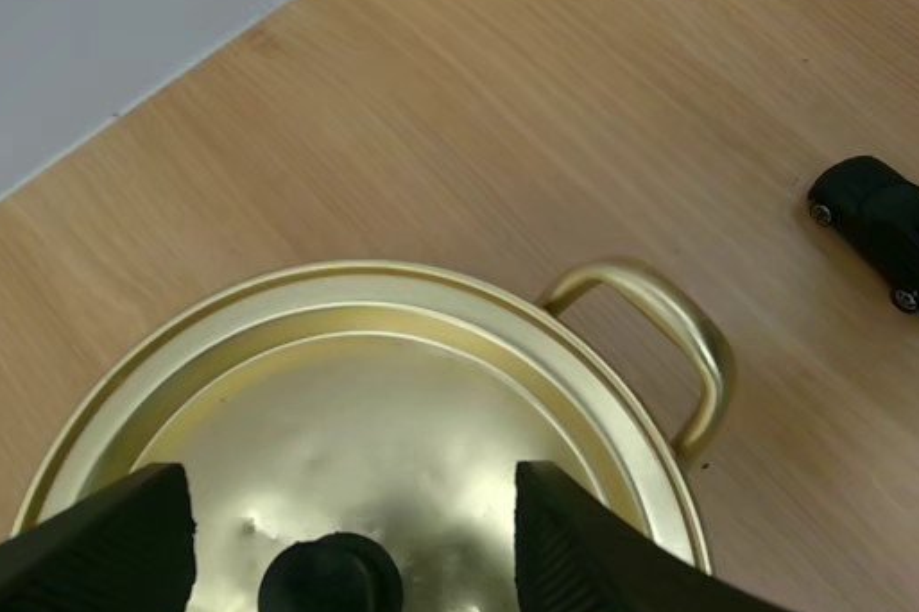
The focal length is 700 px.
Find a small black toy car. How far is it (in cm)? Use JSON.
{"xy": [918, 235], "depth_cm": 23.4}
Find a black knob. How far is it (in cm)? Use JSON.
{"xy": [332, 589], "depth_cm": 14.0}
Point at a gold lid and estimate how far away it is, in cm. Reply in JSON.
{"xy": [364, 398], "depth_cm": 18.6}
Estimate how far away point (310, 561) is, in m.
0.14
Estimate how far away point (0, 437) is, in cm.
26.4
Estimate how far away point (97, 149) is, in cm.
30.6
